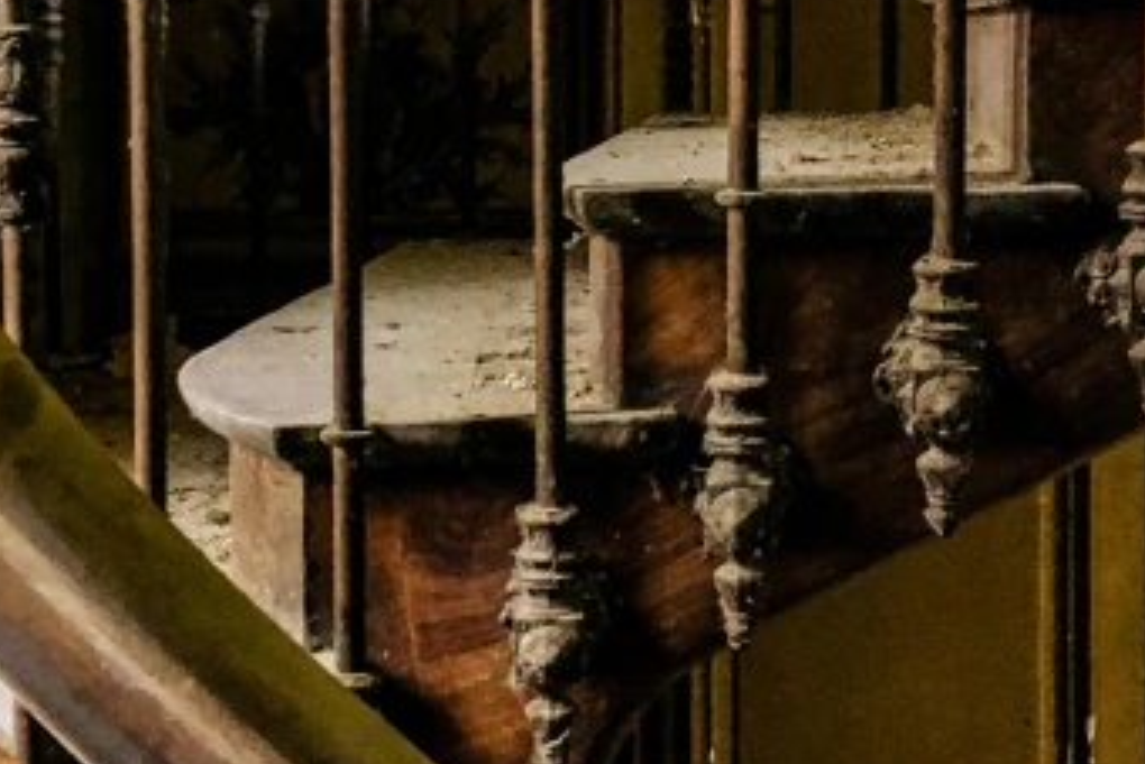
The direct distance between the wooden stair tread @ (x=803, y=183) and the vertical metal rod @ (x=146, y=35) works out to fifteen inches.
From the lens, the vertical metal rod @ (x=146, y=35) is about forty-four inches away.
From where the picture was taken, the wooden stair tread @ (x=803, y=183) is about forty-seven inches away.
